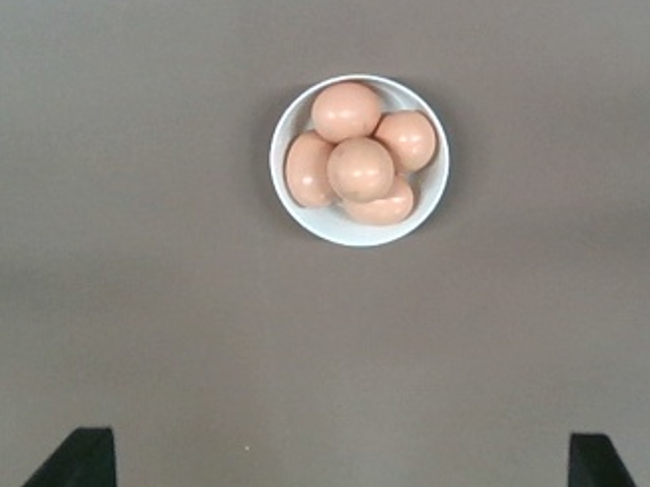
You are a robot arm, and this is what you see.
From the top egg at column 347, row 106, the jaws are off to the right as seen in the photo.
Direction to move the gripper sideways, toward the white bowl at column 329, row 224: left.
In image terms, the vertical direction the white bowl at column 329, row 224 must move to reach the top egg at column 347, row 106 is up.
